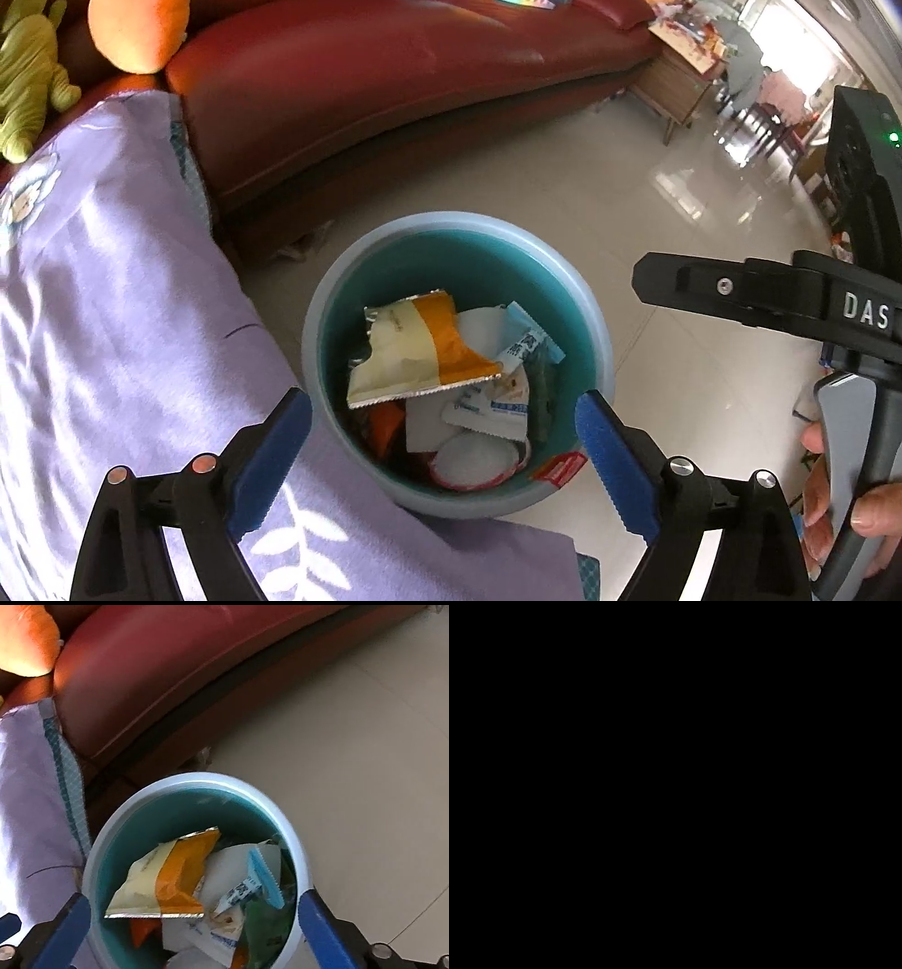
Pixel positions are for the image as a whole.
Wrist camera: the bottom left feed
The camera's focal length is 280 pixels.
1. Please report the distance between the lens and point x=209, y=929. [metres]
About 0.247 metres from the camera.
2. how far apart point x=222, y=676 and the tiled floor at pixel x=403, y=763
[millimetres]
506 millimetres
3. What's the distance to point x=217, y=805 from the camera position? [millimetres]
Approximately 295 millimetres.
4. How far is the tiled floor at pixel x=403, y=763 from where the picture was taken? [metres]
I'd say 0.627 metres.
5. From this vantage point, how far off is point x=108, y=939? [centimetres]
Estimated at 24.2 centimetres.
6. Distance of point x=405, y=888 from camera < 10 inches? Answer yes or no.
No.
